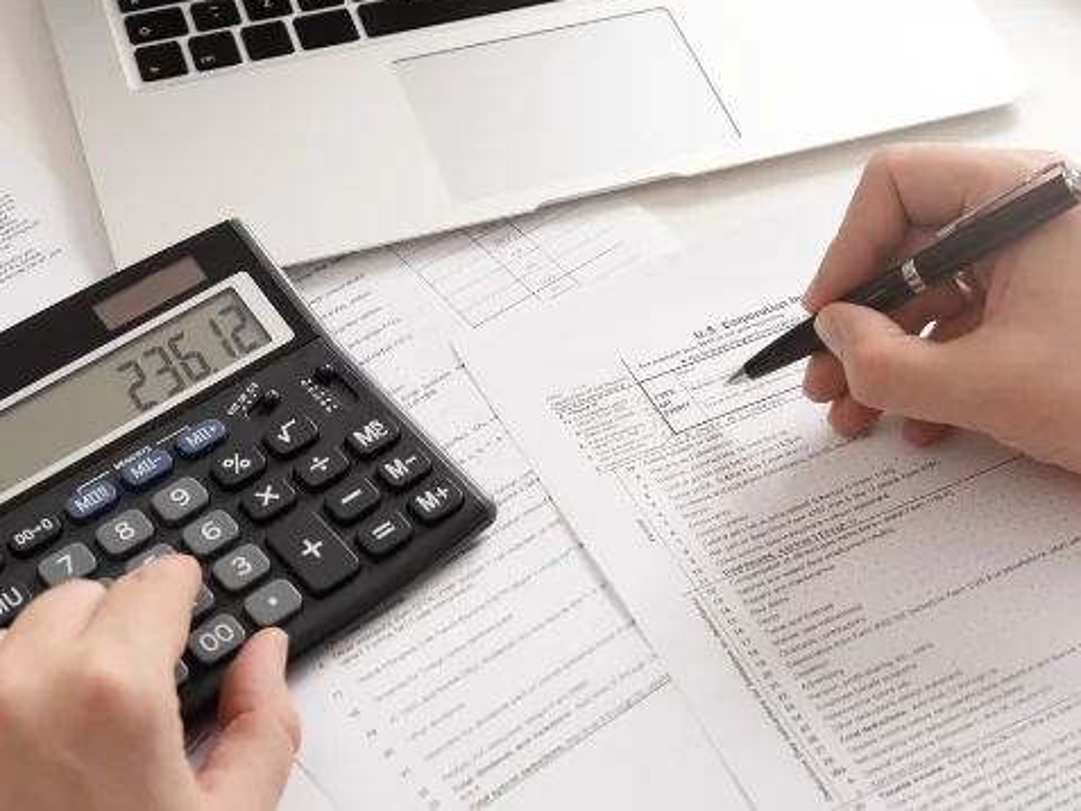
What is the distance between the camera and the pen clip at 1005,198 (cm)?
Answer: 78.8 cm.
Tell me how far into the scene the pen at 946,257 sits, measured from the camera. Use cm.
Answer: 78.5 cm.
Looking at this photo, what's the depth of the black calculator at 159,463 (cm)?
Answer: 76.2 cm.
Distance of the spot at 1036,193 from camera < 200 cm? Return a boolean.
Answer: True
